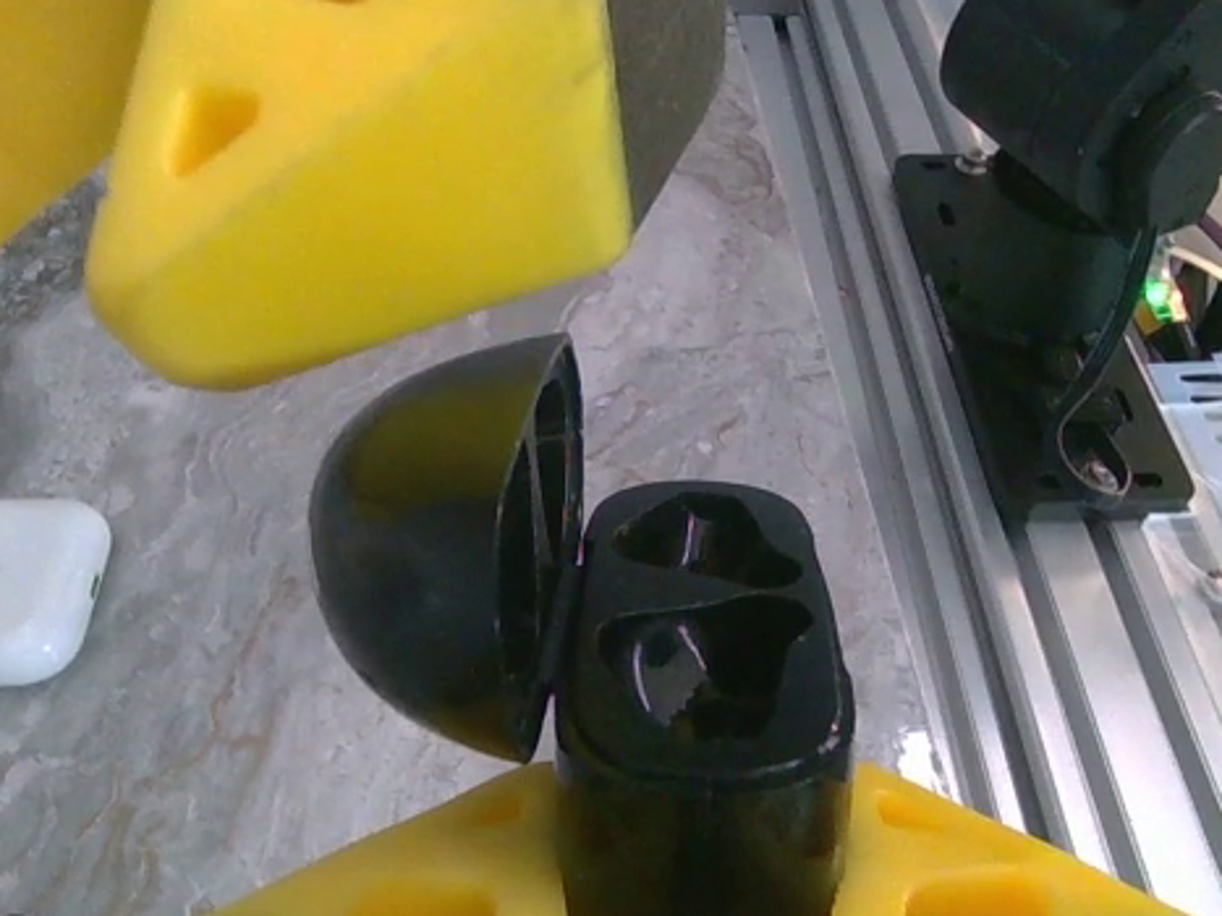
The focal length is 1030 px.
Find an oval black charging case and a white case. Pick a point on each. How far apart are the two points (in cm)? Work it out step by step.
Oval black charging case: pixel (671, 618), depth: about 7.4 cm
White case: pixel (1, 618), depth: about 28.0 cm
Offset in the image plane: about 18.6 cm
Depth offset = 28.0 - 7.4 = 20.6 cm
Distance = sqrt(offset in the image plane^2 + depth offset^2) = sqrt(18.6^2 + 20.6^2) = 27.8 cm
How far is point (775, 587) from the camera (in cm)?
8.0
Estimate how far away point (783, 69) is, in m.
0.529
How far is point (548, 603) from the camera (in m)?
0.078
